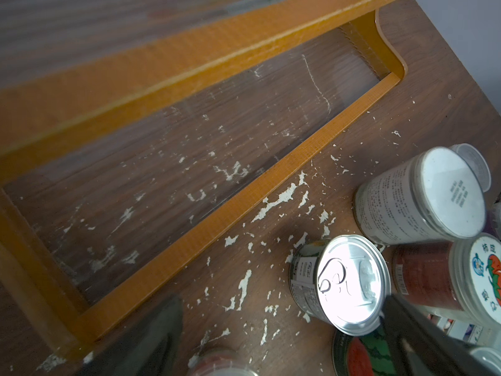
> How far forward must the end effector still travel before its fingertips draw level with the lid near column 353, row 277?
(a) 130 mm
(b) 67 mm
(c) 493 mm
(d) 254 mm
b
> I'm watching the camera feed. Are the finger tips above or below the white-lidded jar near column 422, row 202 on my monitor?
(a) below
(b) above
a
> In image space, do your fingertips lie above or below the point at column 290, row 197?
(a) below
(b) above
a
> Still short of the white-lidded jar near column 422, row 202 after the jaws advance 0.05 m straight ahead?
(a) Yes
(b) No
a
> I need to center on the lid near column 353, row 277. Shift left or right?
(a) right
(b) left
a
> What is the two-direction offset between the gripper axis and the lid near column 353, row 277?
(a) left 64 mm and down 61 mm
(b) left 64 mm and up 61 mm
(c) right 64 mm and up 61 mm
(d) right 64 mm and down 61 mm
d
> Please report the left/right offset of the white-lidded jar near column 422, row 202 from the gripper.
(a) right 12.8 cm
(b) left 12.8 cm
a
